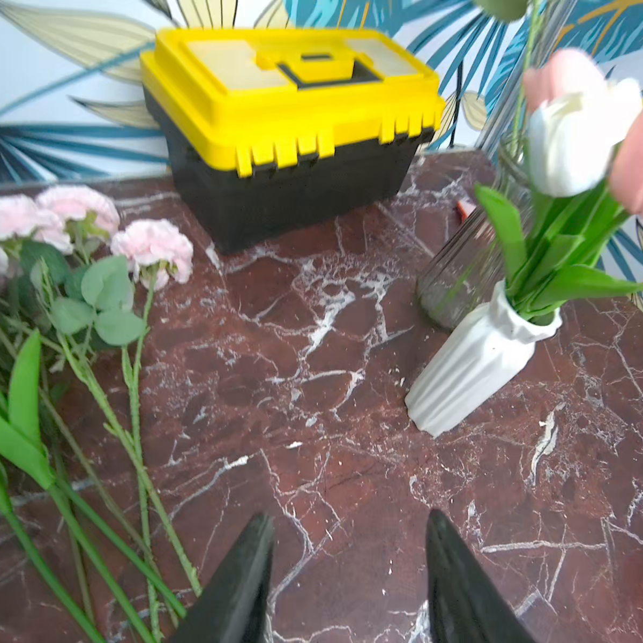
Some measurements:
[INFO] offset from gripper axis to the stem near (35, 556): Left 8.5 inches / down 6.4 inches
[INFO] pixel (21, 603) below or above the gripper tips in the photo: Below
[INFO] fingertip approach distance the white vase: 7.0 inches
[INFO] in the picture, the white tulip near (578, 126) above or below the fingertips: Above
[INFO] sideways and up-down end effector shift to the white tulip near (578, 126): Right 3.8 inches / up 3.5 inches
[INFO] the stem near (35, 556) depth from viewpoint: 9.8 inches
